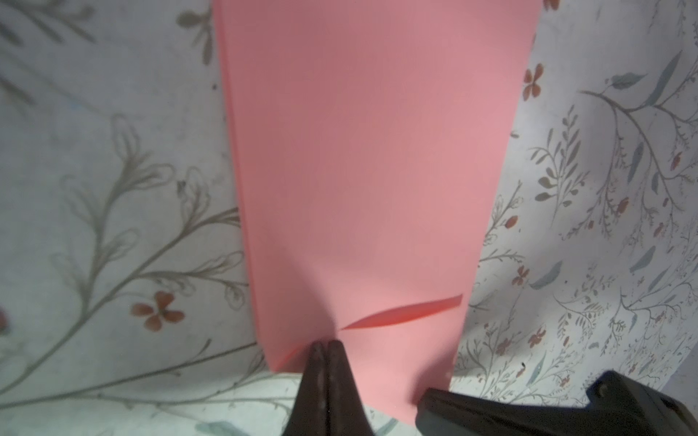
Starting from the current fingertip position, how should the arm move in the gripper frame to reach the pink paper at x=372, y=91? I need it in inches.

right 1 in, then up 3 in, then forward 1 in

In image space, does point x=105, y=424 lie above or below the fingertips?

below

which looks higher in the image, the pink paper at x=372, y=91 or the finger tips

the pink paper at x=372, y=91

